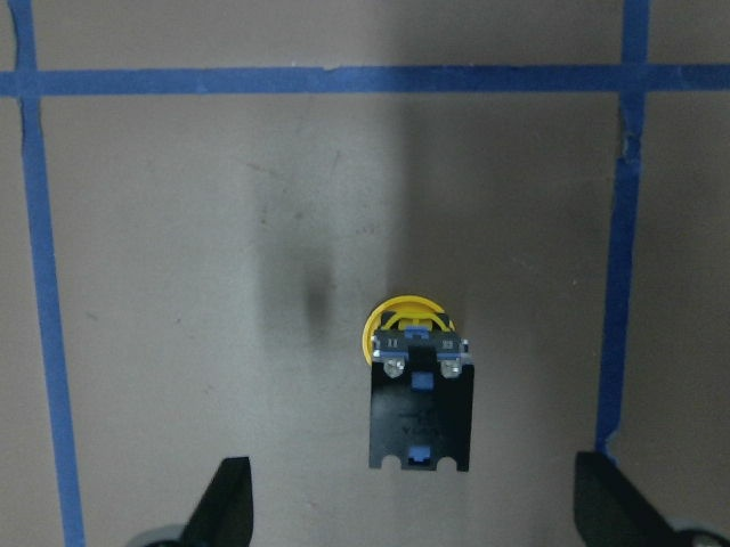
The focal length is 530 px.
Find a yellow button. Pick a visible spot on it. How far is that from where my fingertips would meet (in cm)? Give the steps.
Where the fingertips would meet: at (409, 465), depth ≈ 16.0 cm
Yellow button: at (416, 393), depth ≈ 15.1 cm
Ahead = object depth − fingertip depth = 15.1 − 16.0 = -0.9 cm
Right of the fingertips ≈ 0.1 cm
Down from the fingertips ≈ -2.4 cm
Total distance = √(ahead² + right² + down²) = √((-0.9)² + 0.1² + (-2.4)²) = 2.6 cm
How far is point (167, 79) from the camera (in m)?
0.21
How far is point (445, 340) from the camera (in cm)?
16.5
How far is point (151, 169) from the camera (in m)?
0.21
